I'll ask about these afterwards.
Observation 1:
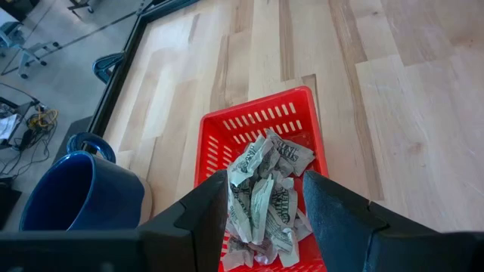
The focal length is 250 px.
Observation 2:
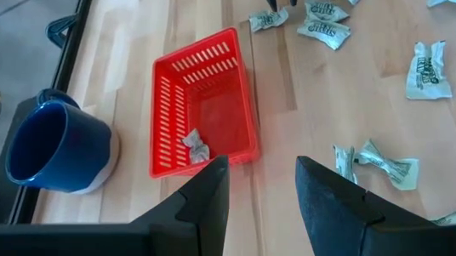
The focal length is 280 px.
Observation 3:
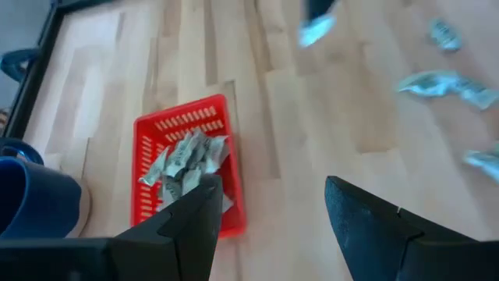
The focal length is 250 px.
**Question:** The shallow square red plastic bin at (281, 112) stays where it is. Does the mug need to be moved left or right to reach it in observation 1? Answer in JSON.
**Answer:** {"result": "right"}

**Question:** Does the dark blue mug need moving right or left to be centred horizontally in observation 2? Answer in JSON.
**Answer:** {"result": "right"}

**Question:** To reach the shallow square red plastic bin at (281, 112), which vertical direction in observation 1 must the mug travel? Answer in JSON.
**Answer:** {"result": "up"}

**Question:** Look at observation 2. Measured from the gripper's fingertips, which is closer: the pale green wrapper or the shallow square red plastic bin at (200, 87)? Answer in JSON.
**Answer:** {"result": "pale green wrapper"}

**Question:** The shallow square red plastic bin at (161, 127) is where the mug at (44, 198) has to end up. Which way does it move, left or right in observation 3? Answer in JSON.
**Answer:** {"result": "right"}

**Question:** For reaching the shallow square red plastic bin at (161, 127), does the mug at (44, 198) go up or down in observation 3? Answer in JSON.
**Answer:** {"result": "up"}

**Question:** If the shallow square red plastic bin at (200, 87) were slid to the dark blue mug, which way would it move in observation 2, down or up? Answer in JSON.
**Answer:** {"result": "down"}

